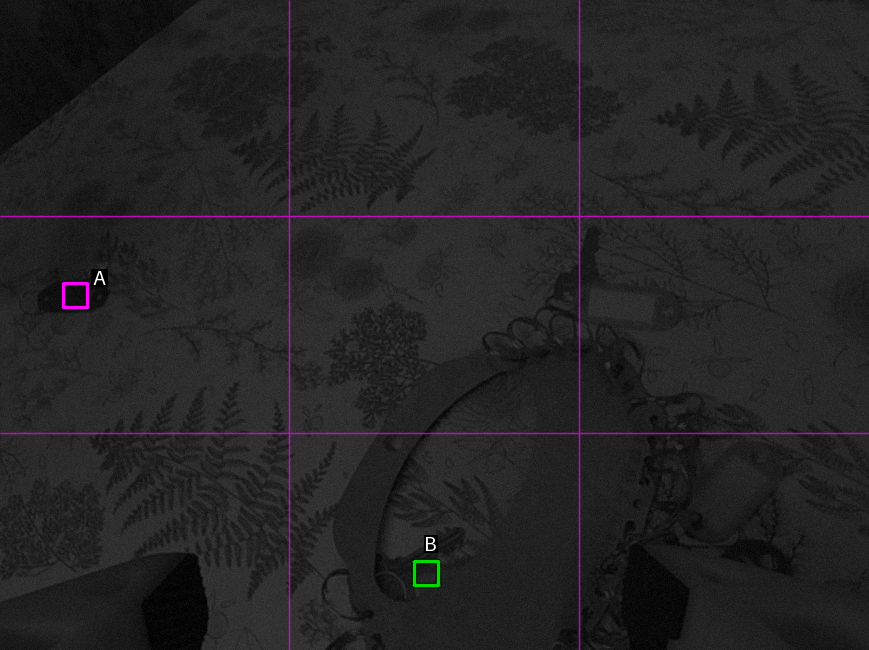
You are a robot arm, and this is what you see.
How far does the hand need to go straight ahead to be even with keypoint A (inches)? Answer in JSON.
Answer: {"answer_in": 12.4}
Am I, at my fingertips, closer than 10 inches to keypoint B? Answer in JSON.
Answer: {"answer": true}
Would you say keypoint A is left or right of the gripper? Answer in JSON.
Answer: {"answer": "left"}
